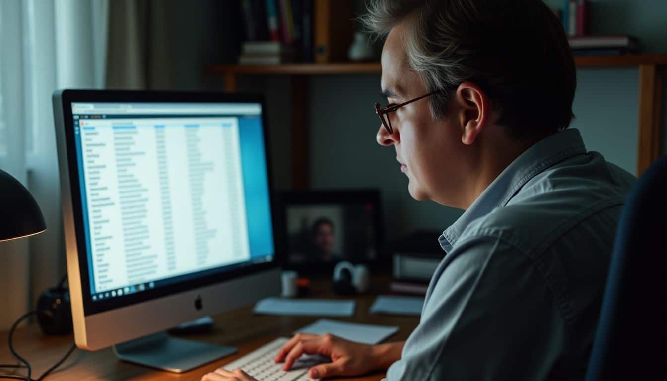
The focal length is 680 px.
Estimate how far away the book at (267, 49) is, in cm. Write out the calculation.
Edge pixels: (241, 48), (292, 48)
Real size ≈ 15.3 cm
Size in the image = 292 - 241 = 51 px
Distance = focal length * real size / size in the image = 680 * 15.3 / 51 = 204.0 cm
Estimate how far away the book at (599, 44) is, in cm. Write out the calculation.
Edge pixels: (569, 43), (637, 43)
Real size ≈ 17.2 cm
Size in the image = 637 - 569 = 68 px
Distance = focal length * real size / size in the image = 680 * 17.2 / 68 = 172.0 cm
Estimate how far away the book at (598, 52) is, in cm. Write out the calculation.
Edge pixels: (572, 52), (630, 50)
Real size ≈ 14.7 cm
Size in the image = sqrt((630 - 572)^2 + (52 - 50)^2) = 58 px
Distance = focal length * real size / size in the image = 680 * 14.7 / 58 = 172.3 cm
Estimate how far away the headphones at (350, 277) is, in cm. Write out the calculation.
Edge pixels: (332, 277), (369, 277)
Real size ≈ 9.9 cm
Size in the image = 369 - 332 = 37 px
Distance = focal length * real size / size in the image = 680 * 9.9 / 37 = 181.9 cm
